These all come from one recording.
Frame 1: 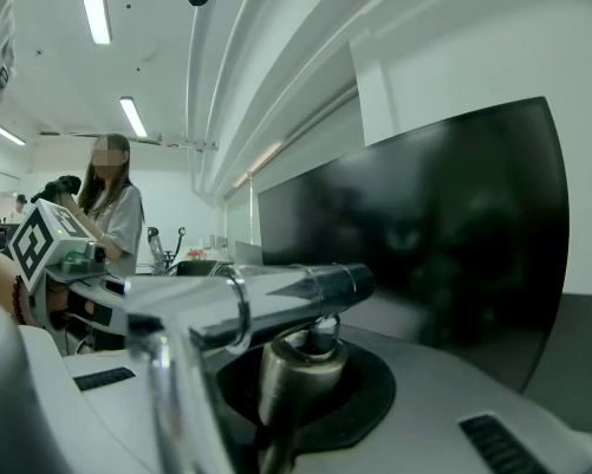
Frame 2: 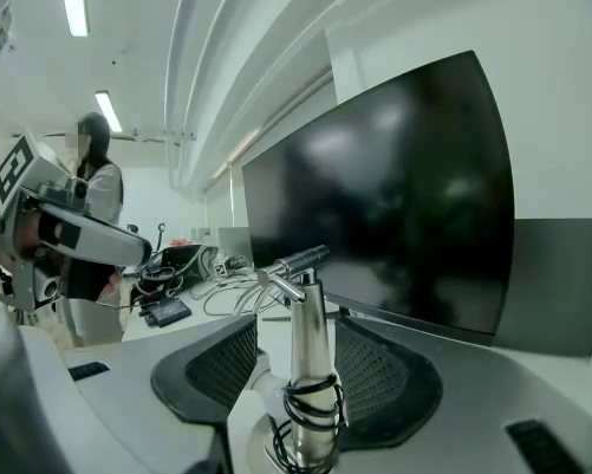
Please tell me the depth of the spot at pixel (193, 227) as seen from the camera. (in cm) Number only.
331.9
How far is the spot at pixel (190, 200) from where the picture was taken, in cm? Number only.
332.8
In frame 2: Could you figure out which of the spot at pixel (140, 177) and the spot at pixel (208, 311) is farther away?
spot at pixel (140, 177)
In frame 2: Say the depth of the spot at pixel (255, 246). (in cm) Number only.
56.1
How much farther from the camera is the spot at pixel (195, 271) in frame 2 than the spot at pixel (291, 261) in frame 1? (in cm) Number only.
36.4
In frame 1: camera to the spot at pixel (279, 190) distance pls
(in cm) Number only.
42.8
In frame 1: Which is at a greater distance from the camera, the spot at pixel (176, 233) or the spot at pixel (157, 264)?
spot at pixel (176, 233)
